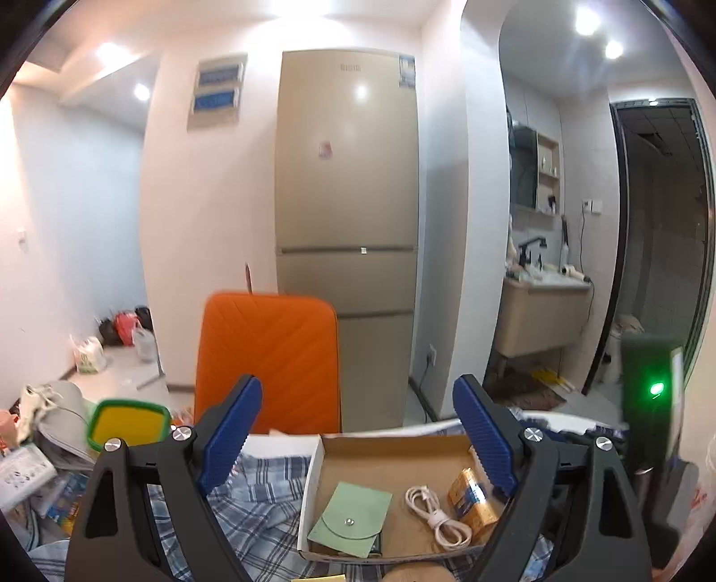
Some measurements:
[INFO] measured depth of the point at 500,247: 114.4 centimetres.
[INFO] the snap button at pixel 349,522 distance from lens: 23.6 centimetres.
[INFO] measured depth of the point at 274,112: 118.2 centimetres.
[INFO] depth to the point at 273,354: 57.4 centimetres.
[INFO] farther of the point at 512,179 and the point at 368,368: The point at 512,179.
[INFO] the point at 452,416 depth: 140.6 centimetres.
